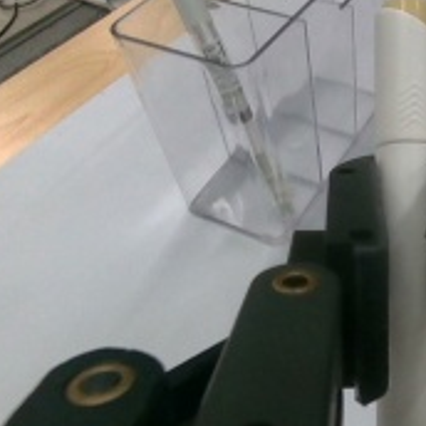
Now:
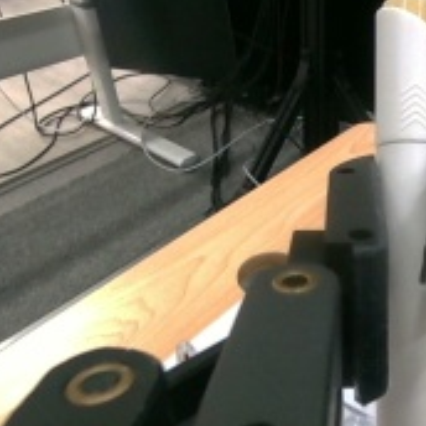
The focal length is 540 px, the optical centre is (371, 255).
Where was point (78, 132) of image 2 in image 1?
[38, 1]
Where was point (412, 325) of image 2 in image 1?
moved
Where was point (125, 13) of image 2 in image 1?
out of view
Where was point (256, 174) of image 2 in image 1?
hidden
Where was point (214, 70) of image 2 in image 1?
out of view
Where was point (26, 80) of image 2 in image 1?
out of view
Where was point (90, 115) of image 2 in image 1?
out of view
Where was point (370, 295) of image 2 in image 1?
on the gripper
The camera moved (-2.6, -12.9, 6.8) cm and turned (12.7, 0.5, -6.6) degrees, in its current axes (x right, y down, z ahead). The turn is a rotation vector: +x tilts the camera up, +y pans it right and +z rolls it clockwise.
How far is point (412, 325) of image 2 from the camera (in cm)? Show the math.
Match in image 1: it moved, so can't triangulate
Depth by eye ≈ 10.3 cm
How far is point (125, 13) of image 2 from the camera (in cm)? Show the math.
Match in image 1: out of view, so can't triangulate
Depth by eye ≈ 167.9 cm
